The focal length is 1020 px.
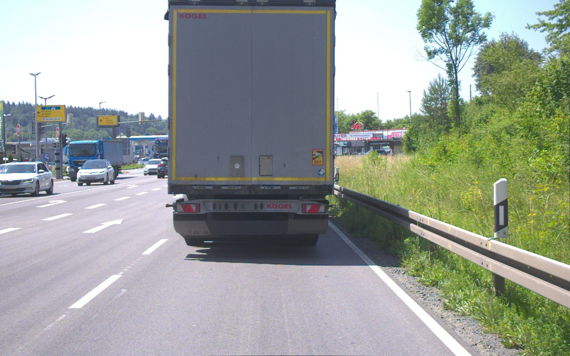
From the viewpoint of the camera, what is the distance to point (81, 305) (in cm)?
1070

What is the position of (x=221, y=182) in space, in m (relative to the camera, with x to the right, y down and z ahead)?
(-0.92, 0.11, 15.14)

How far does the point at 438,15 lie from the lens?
47147 millimetres

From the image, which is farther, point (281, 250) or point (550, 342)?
point (281, 250)

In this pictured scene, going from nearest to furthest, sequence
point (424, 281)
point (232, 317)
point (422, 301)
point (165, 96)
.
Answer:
point (232, 317), point (422, 301), point (424, 281), point (165, 96)

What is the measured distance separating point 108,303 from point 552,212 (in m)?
10.5

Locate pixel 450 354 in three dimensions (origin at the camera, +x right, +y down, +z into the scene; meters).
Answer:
(1.34, 1.43, 8.16)

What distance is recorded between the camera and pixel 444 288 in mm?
12068

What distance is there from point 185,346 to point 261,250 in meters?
8.83

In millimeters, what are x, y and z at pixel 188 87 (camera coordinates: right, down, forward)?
(-1405, -1280, 15121)

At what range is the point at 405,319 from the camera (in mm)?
9879

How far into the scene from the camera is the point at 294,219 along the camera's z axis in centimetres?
1631

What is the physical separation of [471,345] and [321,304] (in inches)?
100

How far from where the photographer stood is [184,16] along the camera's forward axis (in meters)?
15.2

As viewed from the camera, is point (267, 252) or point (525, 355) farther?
point (267, 252)

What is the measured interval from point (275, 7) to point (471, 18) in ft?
113

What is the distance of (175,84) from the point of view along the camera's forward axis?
14.9 m

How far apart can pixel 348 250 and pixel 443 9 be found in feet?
104

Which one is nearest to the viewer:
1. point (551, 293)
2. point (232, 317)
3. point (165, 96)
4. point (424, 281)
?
point (551, 293)

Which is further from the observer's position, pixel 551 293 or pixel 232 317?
pixel 232 317

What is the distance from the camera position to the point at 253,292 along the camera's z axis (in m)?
11.9

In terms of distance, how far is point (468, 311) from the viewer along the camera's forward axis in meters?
10.2

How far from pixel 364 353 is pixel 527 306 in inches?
82.0
